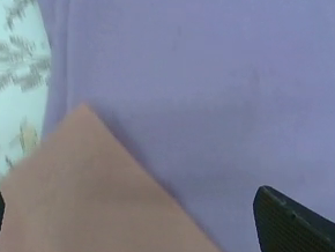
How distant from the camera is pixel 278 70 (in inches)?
9.65

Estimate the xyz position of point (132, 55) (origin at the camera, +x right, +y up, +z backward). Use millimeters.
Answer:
(-19, 37, -239)

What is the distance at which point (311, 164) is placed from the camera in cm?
24.6

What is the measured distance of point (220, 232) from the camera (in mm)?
245

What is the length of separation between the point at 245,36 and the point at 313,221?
0.492ft

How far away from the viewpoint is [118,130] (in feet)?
0.785

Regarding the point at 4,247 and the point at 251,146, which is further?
the point at 4,247

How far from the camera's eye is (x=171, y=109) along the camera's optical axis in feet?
0.792

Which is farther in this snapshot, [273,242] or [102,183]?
[102,183]

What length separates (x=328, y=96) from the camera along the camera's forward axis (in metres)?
0.248

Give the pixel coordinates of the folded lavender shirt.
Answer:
(269,64)

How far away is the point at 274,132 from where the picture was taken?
9.60 inches

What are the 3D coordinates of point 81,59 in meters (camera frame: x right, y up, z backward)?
(-0.045, 0.035, -0.236)

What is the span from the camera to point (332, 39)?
248 millimetres

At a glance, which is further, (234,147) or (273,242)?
(234,147)

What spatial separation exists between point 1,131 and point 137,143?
0.096 meters

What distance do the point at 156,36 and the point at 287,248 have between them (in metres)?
0.149
